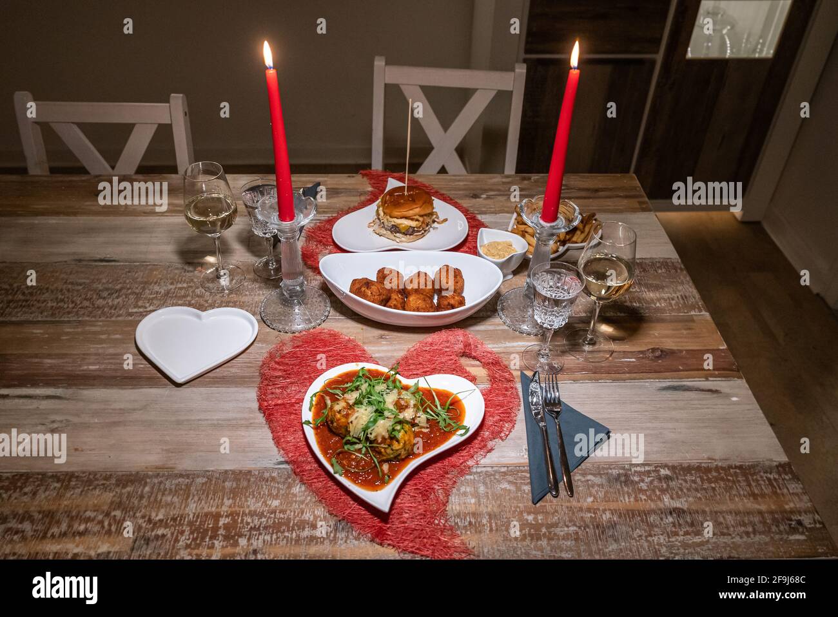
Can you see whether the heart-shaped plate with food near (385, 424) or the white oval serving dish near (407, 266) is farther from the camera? The white oval serving dish.
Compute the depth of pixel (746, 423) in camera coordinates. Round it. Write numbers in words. One hundred twenty-nine centimetres.
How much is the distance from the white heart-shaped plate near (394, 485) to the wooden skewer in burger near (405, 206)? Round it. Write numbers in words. Fifty-eight centimetres.
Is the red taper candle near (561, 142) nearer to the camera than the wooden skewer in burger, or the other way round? The red taper candle.
